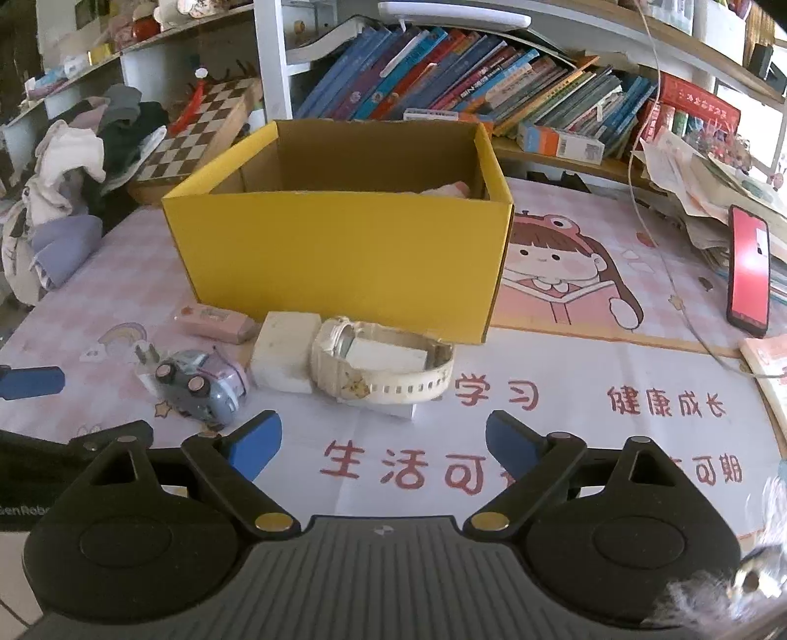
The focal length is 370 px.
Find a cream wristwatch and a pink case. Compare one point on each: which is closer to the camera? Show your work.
Cream wristwatch: at (383, 369), depth: about 22.3 cm
Pink case: at (214, 323), depth: about 27.0 cm
Compare the depths: 22.3 < 27.0
Answer: cream wristwatch
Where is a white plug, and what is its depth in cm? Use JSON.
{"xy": [145, 364], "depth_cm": 22.6}
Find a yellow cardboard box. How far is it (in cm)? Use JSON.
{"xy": [339, 261], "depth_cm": 23.4}
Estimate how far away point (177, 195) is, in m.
0.230
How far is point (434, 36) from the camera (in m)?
0.451
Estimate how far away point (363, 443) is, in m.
0.217
